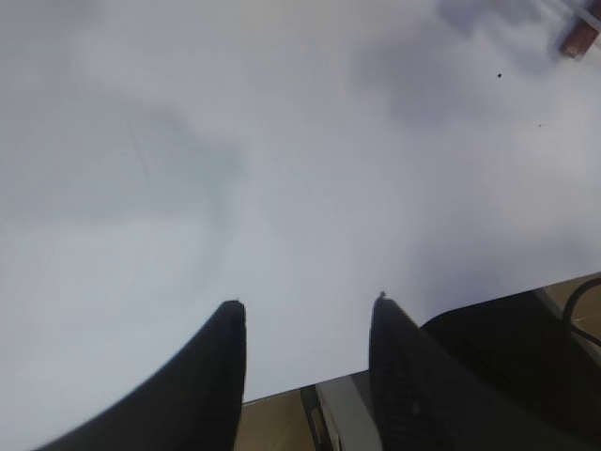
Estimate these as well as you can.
Depth estimate for the point at (294,182), please. In millimetres, please. No need to be exact. Don't use digits.

Two hundred eighty-five millimetres

Could you estimate how far the point at (392,220) is from the camera (millimetres)? No need to be exact. Don't use digits.

Two hundred ninety-three millimetres

how far is the point at (294,182) from the point at (464,74) in real life
In millimetres, please. No need to be exact. Don't use digits.

One hundred twenty-four millimetres

Where along the depth axis is the point at (205,75), counting from the camera (millimetres)? No need to be exact. Don't use digits.

Two hundred seventy-three millimetres

Is distance camera to the point at (388,137) smaller than 150 millimetres? (yes/no)

No

What's the depth of the point at (464,74) in this frame (millimetres)? No need to be exact. Don't use digits.

Two hundred eighty-six millimetres

